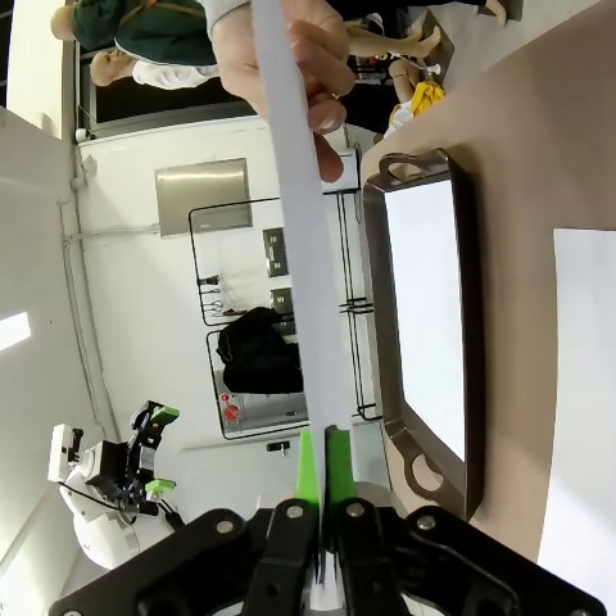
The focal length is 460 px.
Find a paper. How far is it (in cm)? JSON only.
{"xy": [421, 211], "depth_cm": 49.5}
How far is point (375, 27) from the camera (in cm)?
220.9
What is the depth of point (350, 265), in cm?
423.1
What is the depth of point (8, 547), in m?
1.986
